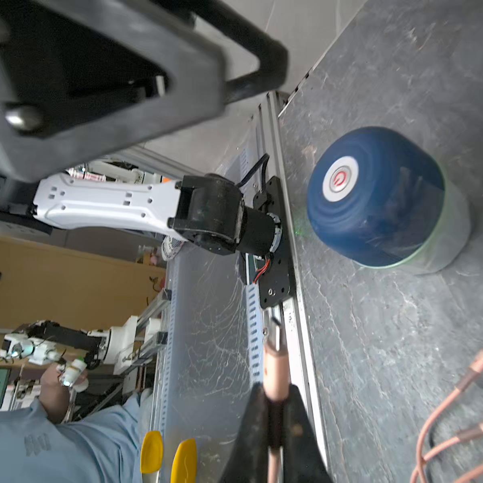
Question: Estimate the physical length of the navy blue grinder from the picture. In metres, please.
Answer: 0.128 m

